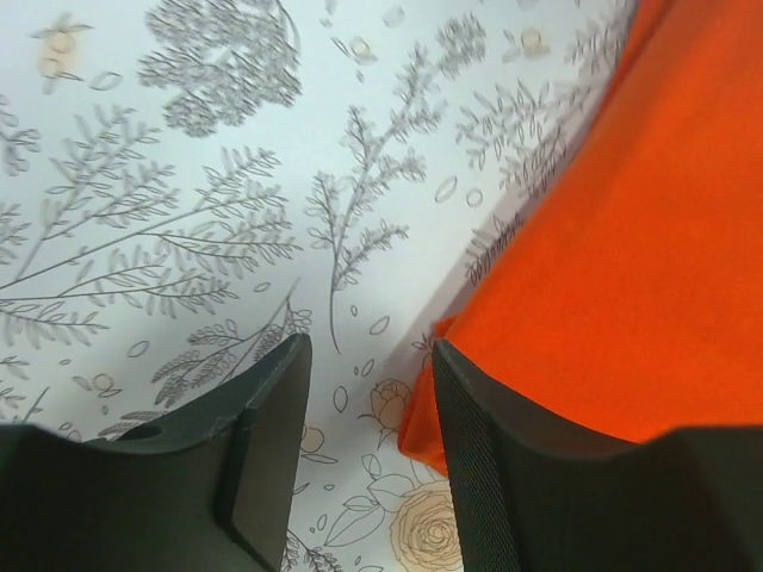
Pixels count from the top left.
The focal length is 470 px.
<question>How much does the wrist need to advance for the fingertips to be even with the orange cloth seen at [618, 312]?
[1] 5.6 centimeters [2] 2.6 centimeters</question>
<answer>2</answer>
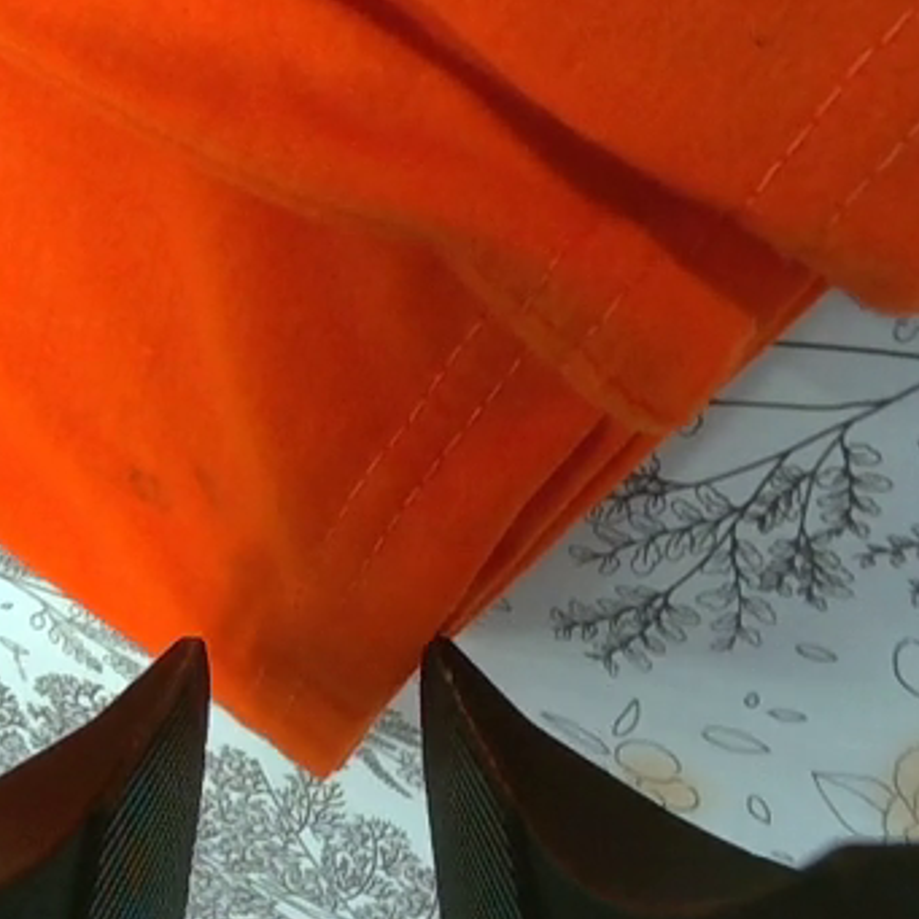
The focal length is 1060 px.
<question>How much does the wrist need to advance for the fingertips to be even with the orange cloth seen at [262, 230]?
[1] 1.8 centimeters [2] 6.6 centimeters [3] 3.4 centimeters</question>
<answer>1</answer>
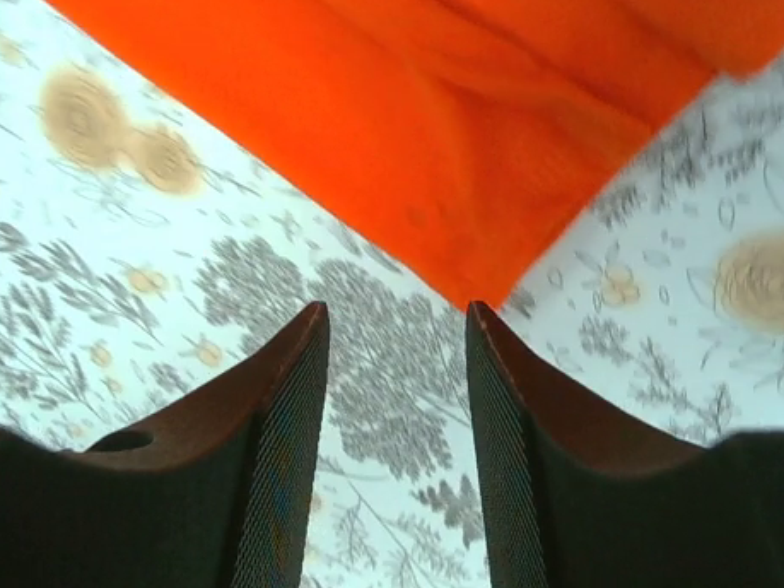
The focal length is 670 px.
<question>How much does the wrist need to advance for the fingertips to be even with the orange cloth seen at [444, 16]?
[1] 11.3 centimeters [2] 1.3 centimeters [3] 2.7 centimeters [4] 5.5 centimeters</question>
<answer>1</answer>
